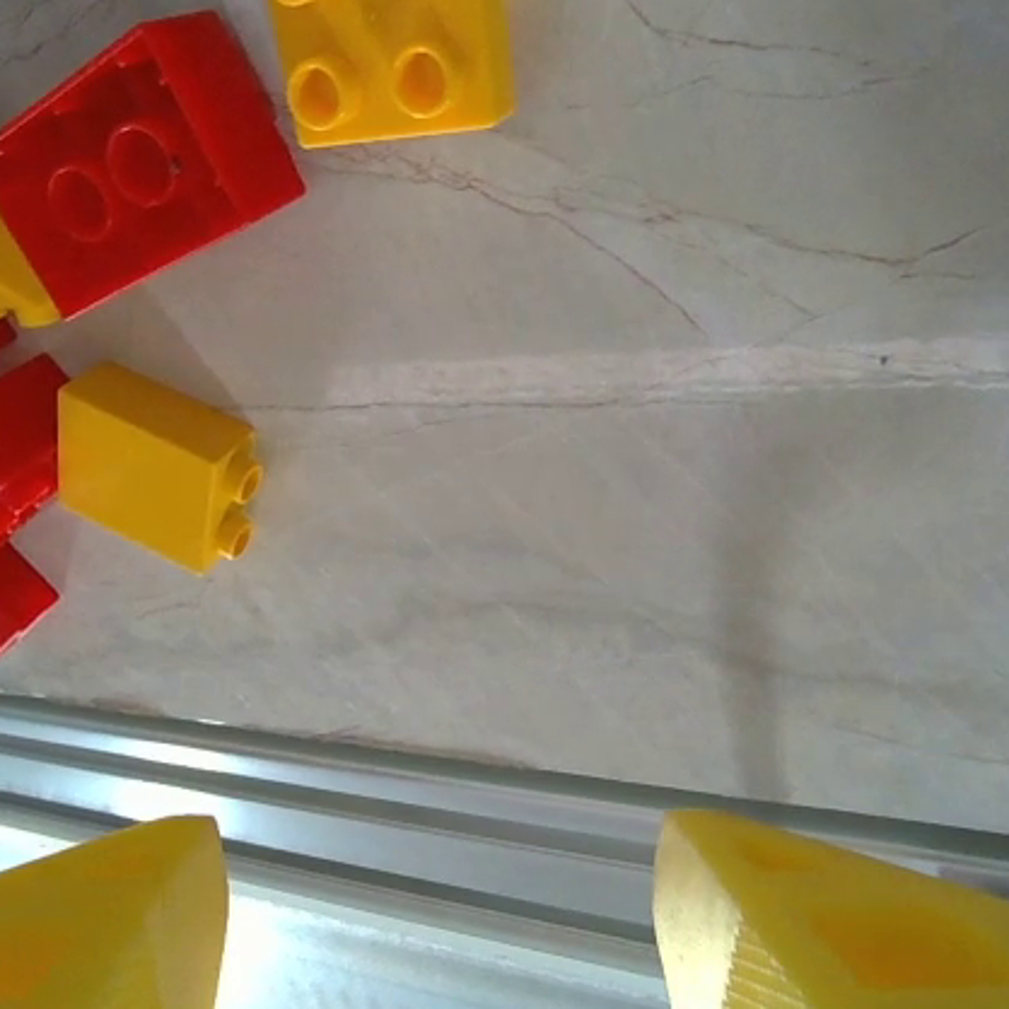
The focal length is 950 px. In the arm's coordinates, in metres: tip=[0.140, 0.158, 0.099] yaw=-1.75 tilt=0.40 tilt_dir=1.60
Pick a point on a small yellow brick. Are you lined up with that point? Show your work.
Small yellow brick: pixel (155, 467)
Spot straight below the gripper: (635, 450)
Error right in the image ≈ -0.094 m
Error up in the image ≈ -0.014 m
Image right, in the arm's axes = (cos(yaw), sin(yaw)) = (cos(-1.75), sin(-1.75)) = (-0.178, -0.984)
Image up, in the arm's axes = (-sin(yaw), cos(yaw)) = (0.984, -0.178)
Move = error right × image right + error up × image up = -0.094 × (-0.178, -0.984) + (-0.014) × (0.984, -0.178) = (0.003, 0.095) m
Target = tip + move = (0.140, 0.158) + (0.003, 0.095) = (0.143, 0.253) m
Distance to move = √(0.003² + 0.095²) = 0.095 m
Lined up (within 0.02 m)? 0.095 ≥ 0.02, so no
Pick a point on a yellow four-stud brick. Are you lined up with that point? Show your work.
Yellow four-stud brick: pixel (385, 20)
Spot straight below the gripper: (635, 450)
Error right in the image ≈ -0.036 m
Error up in the image ≈ 0.069 m
Image right, in the arm's axes = (cos(yaw), sin(yaw)) = (cos(-1.75), sin(-1.75)) = (-0.178, -0.984)
Image up, in the arm's axes = (-sin(yaw), cos(yaw)) = (0.984, -0.178)
Move = error right × image right + error up × image up = -0.036 × (-0.178, -0.984) + 0.069 × (0.984, -0.178) = (0.074, 0.023) m
Target = tip + move = (0.140, 0.158) + (0.074, 0.023) = (0.214, 0.181) m
Distance to move = √(0.074² + 0.023²) = 0.077 m
Lined up (within 0.02 m)? 0.077 ≥ 0.02, so no
